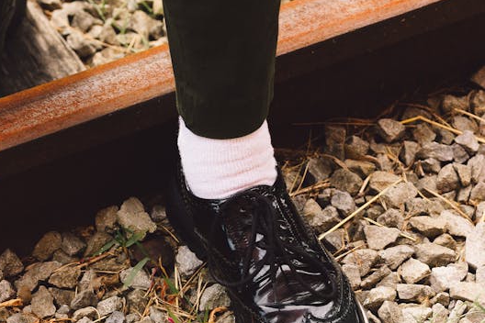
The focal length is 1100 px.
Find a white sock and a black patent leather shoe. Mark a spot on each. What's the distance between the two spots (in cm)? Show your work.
White sock: pixel (226, 162), depth ≈ 99.8 cm
Black patent leather shoe: pixel (281, 292), depth ≈ 100.0 cm
Gap in the image plane ≈ 12.8 cm
Depth gap = 100.0 − 99.8 = 0.2 cm
Distance = √(gap in the image plane² + depth gap²) = √(12.8² + 0.2²) = 12.8 cm
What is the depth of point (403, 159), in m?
1.175
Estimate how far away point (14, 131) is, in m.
1.020
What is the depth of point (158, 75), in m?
1.065
